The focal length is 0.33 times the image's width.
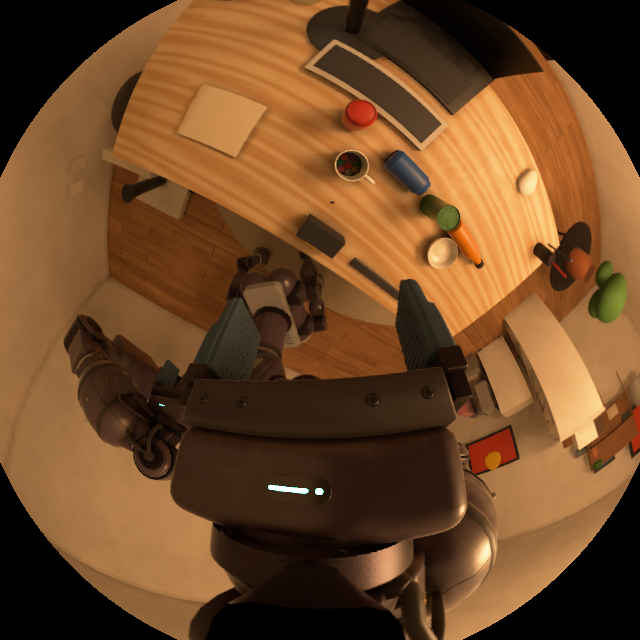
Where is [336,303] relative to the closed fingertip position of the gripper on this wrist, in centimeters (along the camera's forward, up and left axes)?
(157.9, 12.9, -13.3)

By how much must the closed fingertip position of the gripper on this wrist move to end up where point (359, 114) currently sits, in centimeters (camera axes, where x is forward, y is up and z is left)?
(13.2, 39.0, -7.5)

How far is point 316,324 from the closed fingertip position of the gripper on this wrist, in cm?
99.7

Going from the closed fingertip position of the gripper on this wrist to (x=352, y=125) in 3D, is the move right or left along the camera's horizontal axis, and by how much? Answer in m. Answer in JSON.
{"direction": "right", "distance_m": 0.066}

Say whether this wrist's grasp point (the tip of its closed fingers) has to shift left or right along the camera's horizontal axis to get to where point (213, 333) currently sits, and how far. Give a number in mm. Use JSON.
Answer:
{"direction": "left", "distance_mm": 58}

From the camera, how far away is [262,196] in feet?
1.627

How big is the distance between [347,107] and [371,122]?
5.7cm

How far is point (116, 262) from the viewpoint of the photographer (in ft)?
4.544

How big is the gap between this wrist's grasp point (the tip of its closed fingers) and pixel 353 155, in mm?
482

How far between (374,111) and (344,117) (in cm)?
6.8

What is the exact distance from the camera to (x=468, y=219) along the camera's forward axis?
49.0 centimetres

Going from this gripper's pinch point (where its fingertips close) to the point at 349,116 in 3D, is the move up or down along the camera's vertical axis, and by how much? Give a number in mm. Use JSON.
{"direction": "up", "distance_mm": 388}

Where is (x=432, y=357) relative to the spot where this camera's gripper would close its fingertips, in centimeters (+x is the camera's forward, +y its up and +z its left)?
(-5.5, -2.0, -4.5)

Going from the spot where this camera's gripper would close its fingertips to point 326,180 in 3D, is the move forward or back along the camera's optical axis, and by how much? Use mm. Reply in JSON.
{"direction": "forward", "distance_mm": 333}

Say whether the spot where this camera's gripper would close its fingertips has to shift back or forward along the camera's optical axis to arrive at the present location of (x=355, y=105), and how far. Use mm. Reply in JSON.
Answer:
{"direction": "forward", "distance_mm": 119}

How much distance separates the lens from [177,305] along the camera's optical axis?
178.6 cm

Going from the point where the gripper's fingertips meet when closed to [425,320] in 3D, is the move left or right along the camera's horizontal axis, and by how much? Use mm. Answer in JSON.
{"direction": "right", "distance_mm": 46}

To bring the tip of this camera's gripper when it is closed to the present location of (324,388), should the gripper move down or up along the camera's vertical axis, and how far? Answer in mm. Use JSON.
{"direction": "down", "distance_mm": 27}

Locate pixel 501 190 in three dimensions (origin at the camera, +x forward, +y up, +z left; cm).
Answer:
(39.4, 40.5, -56.8)

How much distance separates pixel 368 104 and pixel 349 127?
92 mm
